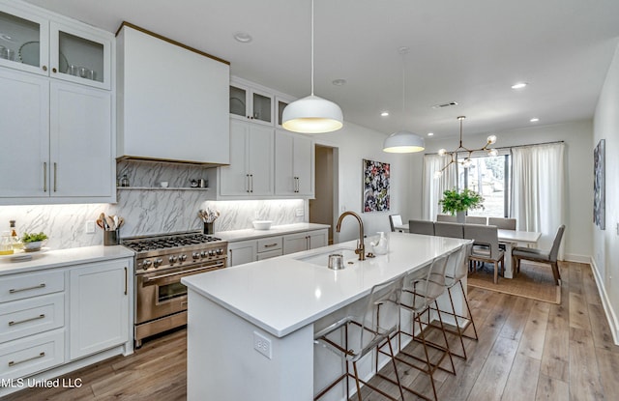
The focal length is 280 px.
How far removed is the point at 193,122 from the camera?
9.68 feet

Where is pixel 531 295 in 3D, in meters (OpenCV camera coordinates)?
(3.09, 1.32, 3.95)

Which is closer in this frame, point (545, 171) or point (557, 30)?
point (557, 30)

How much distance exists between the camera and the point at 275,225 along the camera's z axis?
4352mm

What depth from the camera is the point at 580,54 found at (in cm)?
294

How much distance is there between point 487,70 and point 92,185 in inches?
169

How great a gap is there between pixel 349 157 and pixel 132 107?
3.97 meters

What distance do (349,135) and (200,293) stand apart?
4.69m

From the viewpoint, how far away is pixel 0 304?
192 cm

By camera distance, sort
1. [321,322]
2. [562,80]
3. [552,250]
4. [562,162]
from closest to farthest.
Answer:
[321,322], [562,80], [552,250], [562,162]

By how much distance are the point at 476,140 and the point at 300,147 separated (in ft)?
16.1

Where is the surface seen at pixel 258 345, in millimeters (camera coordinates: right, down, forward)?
(-226, 647, 1267)

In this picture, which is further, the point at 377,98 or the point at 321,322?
the point at 377,98

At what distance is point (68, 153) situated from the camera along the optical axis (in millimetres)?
2389

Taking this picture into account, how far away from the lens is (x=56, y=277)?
84.0 inches

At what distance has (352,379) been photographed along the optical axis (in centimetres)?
202

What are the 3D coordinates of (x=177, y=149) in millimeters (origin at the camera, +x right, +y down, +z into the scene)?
(-1317, -511, 2834)

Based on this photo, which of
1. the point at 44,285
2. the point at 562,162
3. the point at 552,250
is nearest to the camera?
the point at 44,285

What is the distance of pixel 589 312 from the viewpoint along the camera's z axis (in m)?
3.37

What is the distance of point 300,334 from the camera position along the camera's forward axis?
1.25 m

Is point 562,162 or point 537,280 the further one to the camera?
point 562,162

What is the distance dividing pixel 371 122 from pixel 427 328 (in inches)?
157

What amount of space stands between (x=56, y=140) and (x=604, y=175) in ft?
19.3
